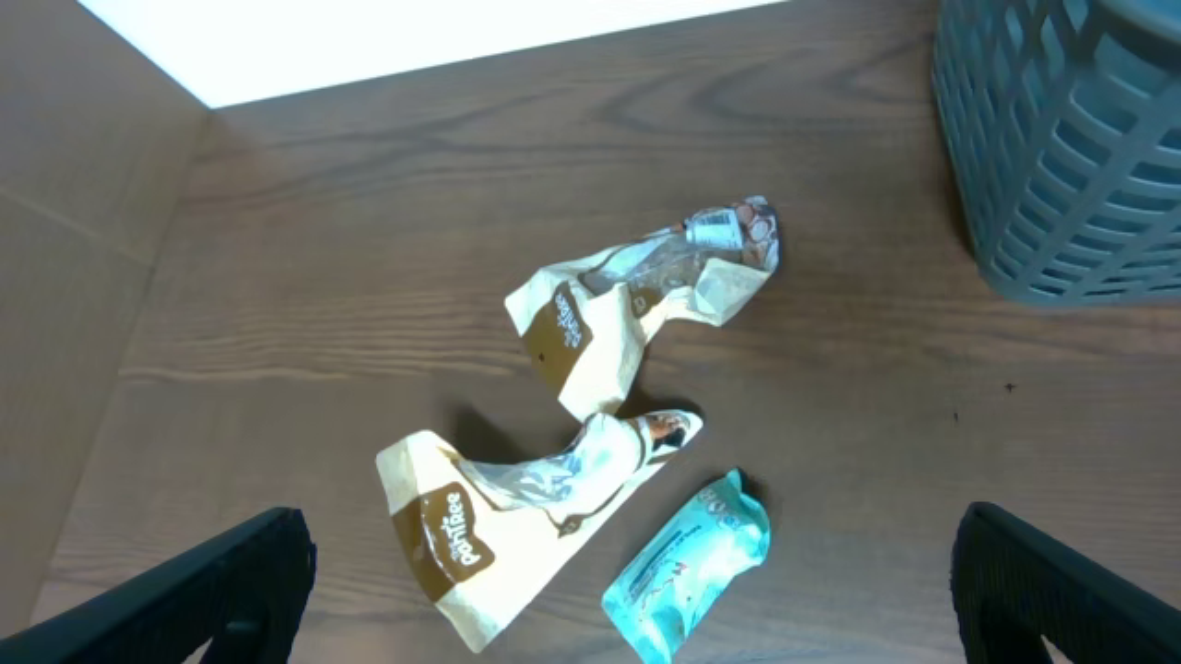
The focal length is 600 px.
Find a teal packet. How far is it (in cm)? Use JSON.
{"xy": [711, 543], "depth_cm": 35.4}
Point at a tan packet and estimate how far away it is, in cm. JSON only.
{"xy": [593, 307], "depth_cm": 42.2}
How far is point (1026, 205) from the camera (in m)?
0.30
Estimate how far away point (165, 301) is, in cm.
63.5
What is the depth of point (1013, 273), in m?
0.37
